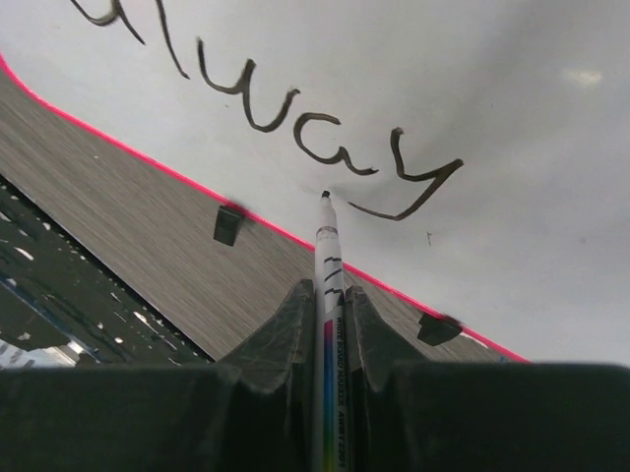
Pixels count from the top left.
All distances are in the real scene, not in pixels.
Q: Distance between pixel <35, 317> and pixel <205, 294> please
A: 13 cm.
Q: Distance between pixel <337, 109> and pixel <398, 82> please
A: 3 cm.
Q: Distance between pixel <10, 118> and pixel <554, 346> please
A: 36 cm.
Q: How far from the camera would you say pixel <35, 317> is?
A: 32 cm.
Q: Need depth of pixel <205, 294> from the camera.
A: 30 cm.
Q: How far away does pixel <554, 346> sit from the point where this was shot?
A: 22 cm.
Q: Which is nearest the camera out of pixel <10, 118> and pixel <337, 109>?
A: Pixel <337, 109>.
